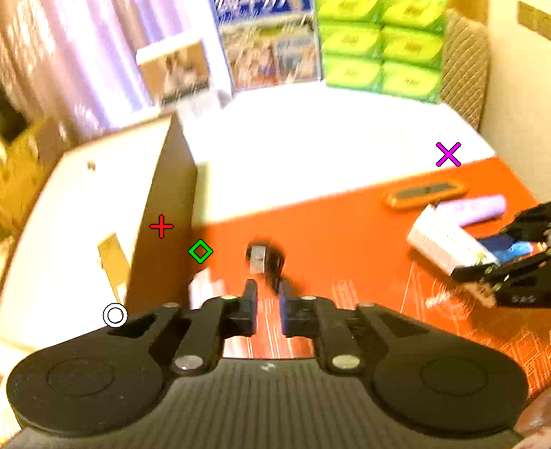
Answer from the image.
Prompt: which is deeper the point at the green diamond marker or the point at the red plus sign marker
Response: the point at the green diamond marker

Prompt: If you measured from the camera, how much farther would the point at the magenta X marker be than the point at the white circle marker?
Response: 94 mm

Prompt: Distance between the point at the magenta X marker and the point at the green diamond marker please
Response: 429 mm

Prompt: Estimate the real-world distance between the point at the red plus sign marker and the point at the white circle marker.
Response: 148 mm

